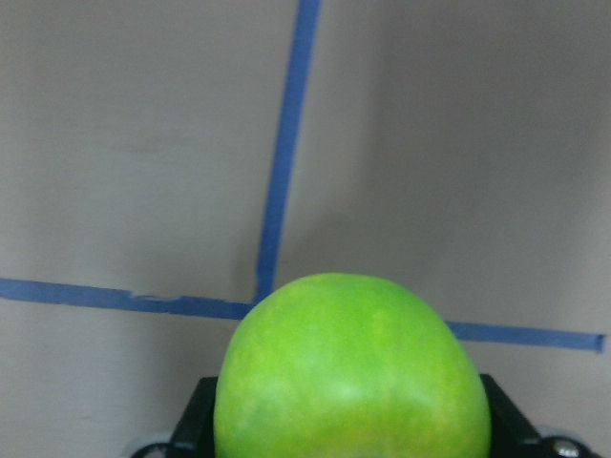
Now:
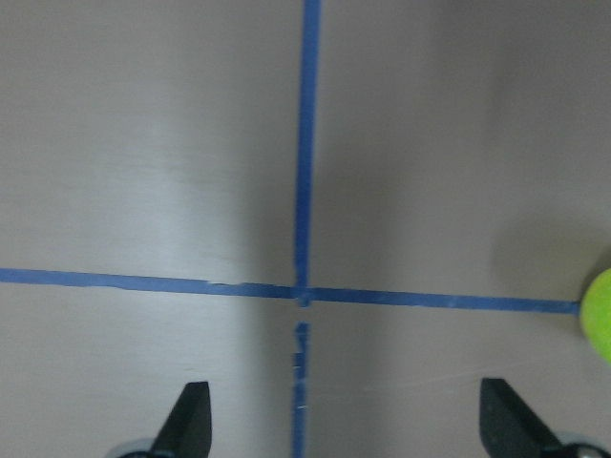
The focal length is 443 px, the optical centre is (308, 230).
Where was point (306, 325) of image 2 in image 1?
hidden
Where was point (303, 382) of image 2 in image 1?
hidden
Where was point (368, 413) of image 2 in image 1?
out of view
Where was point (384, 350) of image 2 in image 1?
hidden
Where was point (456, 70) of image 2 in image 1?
[481, 27]
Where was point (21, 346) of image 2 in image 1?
out of view
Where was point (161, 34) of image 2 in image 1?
out of view
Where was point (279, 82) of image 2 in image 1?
[253, 21]
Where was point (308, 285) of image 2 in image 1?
hidden
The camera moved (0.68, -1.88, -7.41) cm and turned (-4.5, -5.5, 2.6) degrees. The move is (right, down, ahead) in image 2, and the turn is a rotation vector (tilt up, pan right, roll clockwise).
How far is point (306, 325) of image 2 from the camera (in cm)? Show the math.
Same point in image 1: hidden, so can't triangulate
Depth by eye ~ 30.8 cm
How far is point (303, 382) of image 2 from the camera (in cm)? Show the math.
Same point in image 1: hidden, so can't triangulate
Depth by eye ~ 32.0 cm
